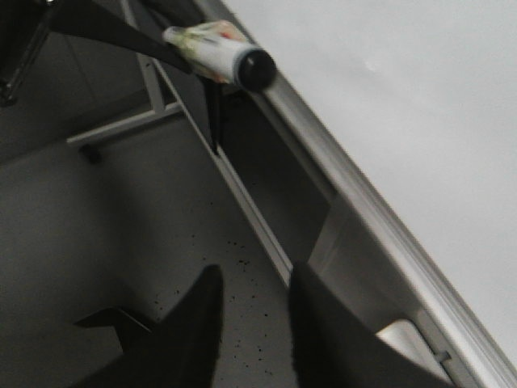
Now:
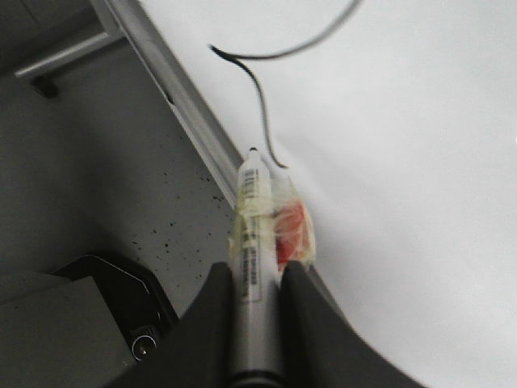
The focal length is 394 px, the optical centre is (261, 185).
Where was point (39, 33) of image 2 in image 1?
[94, 106]
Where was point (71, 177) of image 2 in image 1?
[103, 235]
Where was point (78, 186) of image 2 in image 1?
[109, 244]
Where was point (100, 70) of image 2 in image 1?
[142, 141]
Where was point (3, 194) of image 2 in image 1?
[36, 249]
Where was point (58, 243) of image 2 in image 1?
[81, 300]
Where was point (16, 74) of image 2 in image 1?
[67, 141]
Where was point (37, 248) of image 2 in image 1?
[59, 304]
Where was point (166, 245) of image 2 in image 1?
hidden
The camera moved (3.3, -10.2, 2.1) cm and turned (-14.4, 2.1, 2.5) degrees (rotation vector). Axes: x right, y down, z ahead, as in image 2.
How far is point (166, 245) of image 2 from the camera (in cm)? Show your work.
Match in image 1: hidden, so can't triangulate
Depth ~ 107.8 cm
